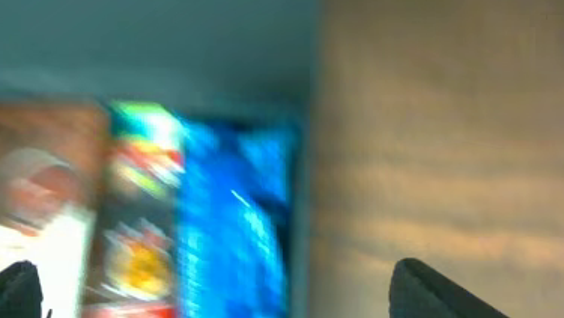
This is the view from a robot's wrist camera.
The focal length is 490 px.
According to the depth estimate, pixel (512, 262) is 24.2 cm from the camera.
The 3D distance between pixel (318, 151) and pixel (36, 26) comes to 14.3 cm.
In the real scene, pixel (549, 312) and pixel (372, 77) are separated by 13.0 cm, point to point.
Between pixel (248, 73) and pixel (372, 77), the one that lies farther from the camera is pixel (372, 77).
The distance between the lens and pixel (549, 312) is 24.1 cm.
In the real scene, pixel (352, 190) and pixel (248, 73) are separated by 8.6 cm, point to point.
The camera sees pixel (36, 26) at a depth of 19.3 cm.
